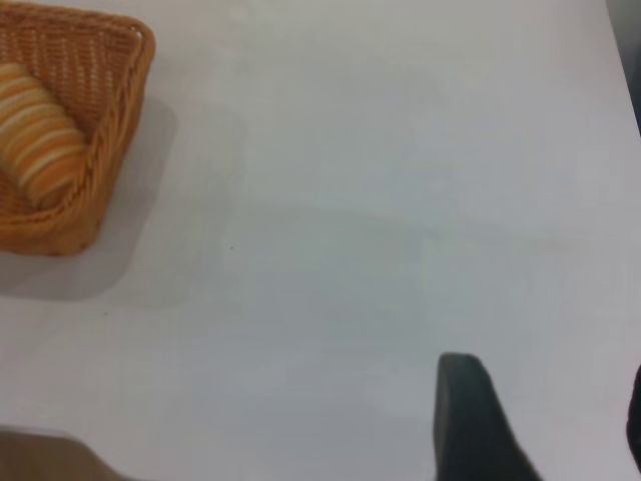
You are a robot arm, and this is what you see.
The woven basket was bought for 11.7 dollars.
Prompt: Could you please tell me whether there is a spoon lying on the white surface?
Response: No, there is no spoon on the white surface.

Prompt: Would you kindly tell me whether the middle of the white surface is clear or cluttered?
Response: The middle of the white surface is clear.

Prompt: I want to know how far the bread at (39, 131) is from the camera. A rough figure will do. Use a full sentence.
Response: Relative to the camera, the bread at (39, 131) sits at a depth of 18 inches.

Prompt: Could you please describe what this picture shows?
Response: A mostly bare white surface is seen from above, with a brown woven basket holding a striped, bread-like item at the upper left, dark gripper fingers at the lower right and a brown object at the lower left.

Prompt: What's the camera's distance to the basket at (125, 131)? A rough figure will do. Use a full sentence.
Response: The range from the camera to the basket at (125, 131) is 17 inches.

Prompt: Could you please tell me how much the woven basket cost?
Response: 11.7 dollars

